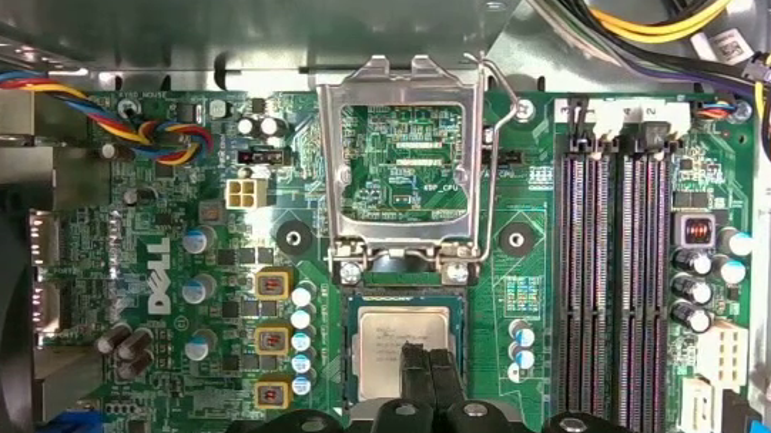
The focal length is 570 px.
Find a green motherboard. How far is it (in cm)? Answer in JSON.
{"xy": [203, 258], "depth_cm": 19.1}
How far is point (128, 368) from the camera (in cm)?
18.0
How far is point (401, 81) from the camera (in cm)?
16.0
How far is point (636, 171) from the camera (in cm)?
18.3
